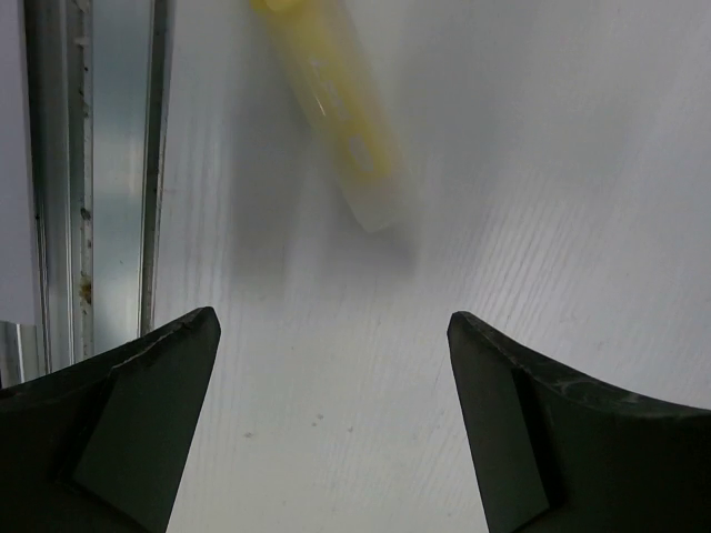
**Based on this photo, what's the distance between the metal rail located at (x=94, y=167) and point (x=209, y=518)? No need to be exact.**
About 18 cm.

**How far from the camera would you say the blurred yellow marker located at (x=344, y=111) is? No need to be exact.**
14 cm.

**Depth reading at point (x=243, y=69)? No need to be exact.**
About 14 cm.

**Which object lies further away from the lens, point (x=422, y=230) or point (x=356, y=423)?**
Probably point (x=356, y=423).

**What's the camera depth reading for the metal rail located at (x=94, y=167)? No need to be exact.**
Its depth is about 16 cm.

